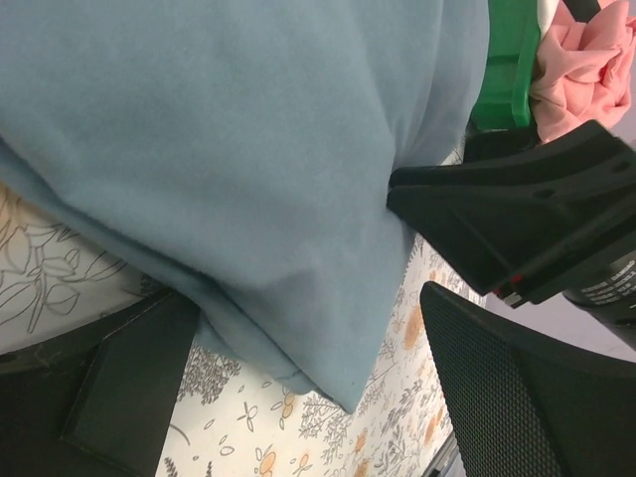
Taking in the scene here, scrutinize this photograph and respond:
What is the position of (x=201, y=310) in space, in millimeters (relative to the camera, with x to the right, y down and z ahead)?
(-44, 28, 158)

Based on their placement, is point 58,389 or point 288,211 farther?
point 288,211

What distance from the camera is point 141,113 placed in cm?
10.1

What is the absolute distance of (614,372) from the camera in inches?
2.53

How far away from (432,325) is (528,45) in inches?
12.38

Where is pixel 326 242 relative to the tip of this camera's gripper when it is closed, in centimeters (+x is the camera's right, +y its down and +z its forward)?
(0.8, -1.8, 2.0)

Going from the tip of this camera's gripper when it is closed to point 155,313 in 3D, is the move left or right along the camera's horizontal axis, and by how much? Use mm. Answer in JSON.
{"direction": "left", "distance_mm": 43}

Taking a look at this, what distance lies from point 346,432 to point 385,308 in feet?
0.439

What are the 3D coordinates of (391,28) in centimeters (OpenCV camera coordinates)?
(3.8, -10.1, 18.2)

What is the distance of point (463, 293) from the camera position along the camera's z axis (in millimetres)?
531

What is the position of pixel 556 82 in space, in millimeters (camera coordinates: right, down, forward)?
(205, -132, 319)

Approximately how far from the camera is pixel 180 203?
0.116 meters

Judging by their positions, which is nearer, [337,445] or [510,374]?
[510,374]

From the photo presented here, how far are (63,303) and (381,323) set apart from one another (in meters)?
0.154

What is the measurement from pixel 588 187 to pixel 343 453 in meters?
0.246

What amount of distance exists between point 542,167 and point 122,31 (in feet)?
0.698

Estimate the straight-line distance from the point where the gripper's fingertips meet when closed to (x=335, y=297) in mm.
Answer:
32

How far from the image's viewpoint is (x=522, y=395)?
3.01 inches

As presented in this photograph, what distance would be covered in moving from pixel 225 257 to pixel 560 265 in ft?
0.581

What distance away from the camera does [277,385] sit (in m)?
0.212

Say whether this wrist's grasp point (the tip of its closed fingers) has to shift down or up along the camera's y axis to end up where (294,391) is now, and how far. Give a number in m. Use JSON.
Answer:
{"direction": "down", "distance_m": 0.054}

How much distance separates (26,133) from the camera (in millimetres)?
83

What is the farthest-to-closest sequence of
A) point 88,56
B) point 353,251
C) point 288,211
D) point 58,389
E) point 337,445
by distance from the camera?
1. point 337,445
2. point 353,251
3. point 288,211
4. point 88,56
5. point 58,389

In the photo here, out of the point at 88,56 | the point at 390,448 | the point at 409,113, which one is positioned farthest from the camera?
the point at 390,448

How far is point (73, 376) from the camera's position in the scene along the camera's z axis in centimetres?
7.3

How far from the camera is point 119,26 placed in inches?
3.65
